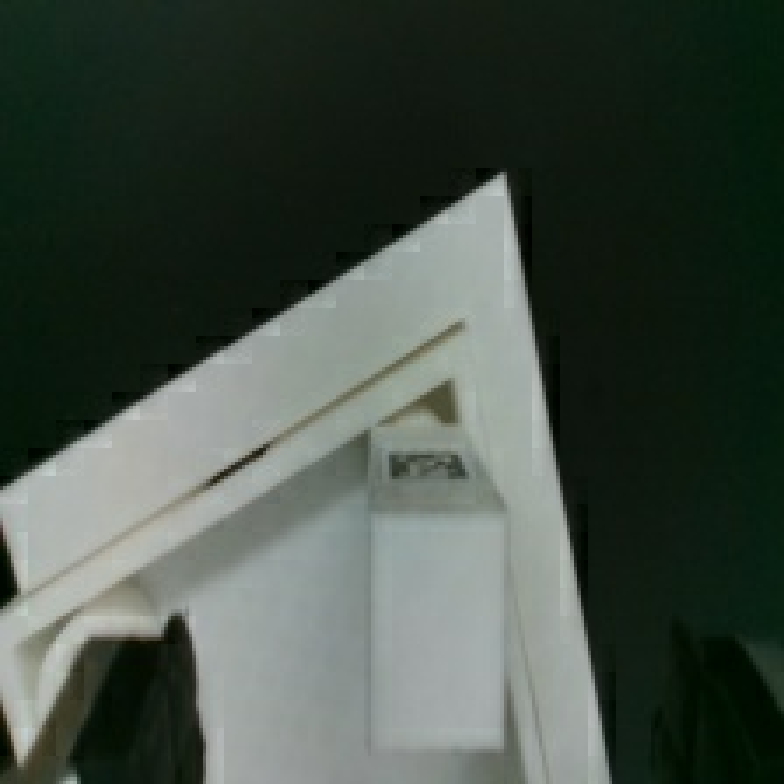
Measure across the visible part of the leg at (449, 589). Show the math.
Real size ≈ 2.8 cm
Edges: (372, 589), (505, 589)
Size in pixels = 505 − 372 = 133 px
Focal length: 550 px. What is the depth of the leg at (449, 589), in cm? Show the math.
Depth = focal length × real size ÷ size in pixels = 550 × 2.8 ÷ 133 = 11.6 cm
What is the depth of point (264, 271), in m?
0.202
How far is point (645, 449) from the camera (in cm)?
21.3
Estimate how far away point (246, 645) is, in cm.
20.8
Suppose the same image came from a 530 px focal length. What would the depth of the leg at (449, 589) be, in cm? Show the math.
Depth = focal length × real size ÷ size in pixels = 530 × 2.8 ÷ 133 = 11.2 cm
